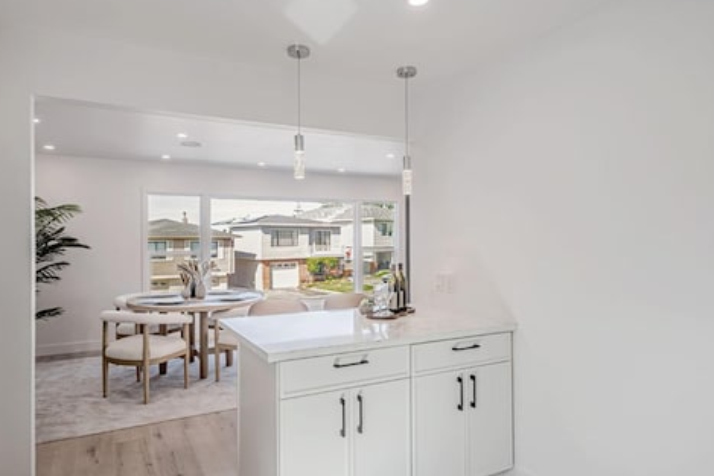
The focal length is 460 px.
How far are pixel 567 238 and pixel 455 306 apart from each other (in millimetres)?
860

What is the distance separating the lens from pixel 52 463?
2.68 m

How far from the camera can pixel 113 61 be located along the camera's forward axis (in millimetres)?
2293

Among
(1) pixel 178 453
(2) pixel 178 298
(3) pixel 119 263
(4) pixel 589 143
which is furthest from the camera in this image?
(3) pixel 119 263

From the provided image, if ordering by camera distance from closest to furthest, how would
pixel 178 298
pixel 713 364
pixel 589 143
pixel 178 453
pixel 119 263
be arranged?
pixel 713 364 < pixel 589 143 < pixel 178 453 < pixel 178 298 < pixel 119 263

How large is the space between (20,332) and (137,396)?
82.5 inches

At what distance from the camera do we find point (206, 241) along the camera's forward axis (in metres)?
6.30

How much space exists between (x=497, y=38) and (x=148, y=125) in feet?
10.2

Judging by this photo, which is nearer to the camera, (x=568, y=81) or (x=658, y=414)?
(x=658, y=414)

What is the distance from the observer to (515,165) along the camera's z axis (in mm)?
2544

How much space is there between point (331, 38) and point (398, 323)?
152 cm

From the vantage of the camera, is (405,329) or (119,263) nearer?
(405,329)

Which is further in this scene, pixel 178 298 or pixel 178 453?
pixel 178 298

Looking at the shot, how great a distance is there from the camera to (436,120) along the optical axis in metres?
3.07

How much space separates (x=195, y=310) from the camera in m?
4.21

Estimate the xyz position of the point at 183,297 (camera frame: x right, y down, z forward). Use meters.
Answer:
(-1.81, 0.62, 4.69)

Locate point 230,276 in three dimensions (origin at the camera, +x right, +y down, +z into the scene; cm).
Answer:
(-187, 56, 667)

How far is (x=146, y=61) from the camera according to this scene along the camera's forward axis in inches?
93.5

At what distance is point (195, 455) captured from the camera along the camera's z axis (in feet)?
9.31

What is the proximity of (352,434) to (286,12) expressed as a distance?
1912 millimetres

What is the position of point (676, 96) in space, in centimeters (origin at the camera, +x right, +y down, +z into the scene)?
(124, -55, 188)

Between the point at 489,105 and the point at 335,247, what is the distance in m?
5.41

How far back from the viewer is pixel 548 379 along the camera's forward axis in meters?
2.38
